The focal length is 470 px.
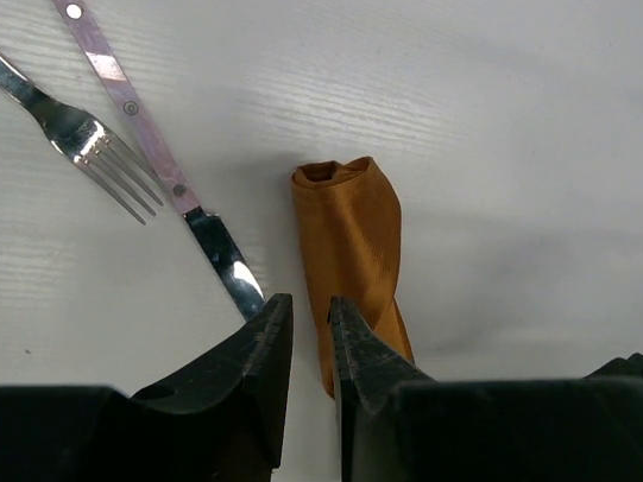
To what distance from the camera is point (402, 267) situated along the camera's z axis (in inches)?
12.62

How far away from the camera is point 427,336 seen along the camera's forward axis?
1.132 ft

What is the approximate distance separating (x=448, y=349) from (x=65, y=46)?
311 mm

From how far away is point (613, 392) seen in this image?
33mm

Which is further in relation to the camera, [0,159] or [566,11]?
[566,11]

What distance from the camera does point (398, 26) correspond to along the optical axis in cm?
27.7

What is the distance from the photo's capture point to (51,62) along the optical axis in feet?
0.713

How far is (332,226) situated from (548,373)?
28.5cm

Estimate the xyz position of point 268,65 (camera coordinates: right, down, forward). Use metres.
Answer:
(-0.029, -0.095, 0.254)

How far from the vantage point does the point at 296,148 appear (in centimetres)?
27.2

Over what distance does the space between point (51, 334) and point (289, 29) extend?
20.7 centimetres

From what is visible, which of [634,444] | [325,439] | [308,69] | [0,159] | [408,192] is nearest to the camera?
[634,444]

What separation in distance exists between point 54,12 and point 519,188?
30.5 cm

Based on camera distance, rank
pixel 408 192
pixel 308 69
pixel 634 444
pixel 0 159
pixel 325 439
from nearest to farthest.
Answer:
pixel 634 444 < pixel 0 159 < pixel 308 69 < pixel 408 192 < pixel 325 439

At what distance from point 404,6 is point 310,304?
190 mm

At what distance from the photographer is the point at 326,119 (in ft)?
0.899

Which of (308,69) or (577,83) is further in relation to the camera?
(577,83)

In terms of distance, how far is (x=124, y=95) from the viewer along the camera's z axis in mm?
230

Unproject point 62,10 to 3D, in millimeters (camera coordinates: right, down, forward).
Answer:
(-118, -105, 213)

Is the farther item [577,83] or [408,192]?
[577,83]

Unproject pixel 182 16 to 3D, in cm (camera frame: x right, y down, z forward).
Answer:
(-6.9, -11.2, 23.3)

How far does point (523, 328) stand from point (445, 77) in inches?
8.52

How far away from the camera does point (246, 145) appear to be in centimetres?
26.1
